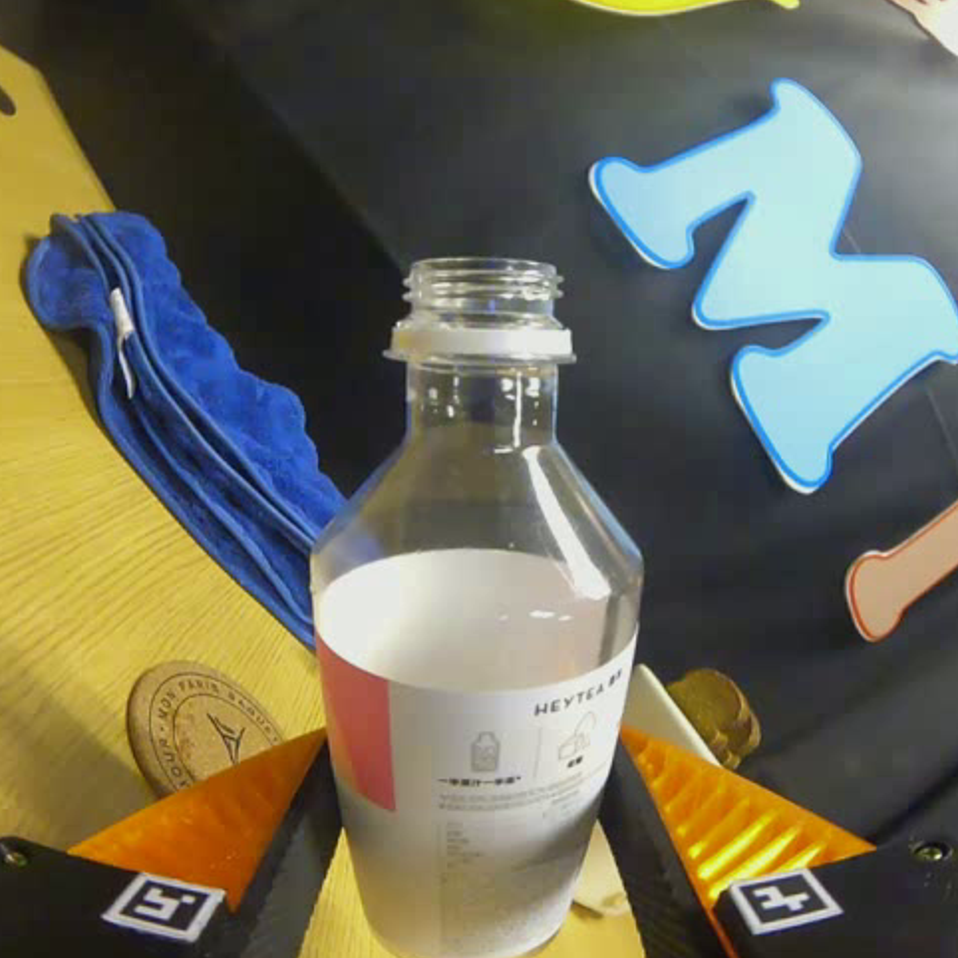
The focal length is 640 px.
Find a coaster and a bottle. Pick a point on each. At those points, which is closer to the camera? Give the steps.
Coaster: pixel (201, 724), depth ≈ 21.2 cm
Bottle: pixel (476, 559), depth ≈ 9.3 cm
Comparison: 9.3 < 21.2
Answer: bottle
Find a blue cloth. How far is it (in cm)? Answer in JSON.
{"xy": [201, 426], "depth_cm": 33.0}
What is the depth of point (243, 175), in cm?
48.5
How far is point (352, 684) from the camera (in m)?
0.095
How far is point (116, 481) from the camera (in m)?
0.287
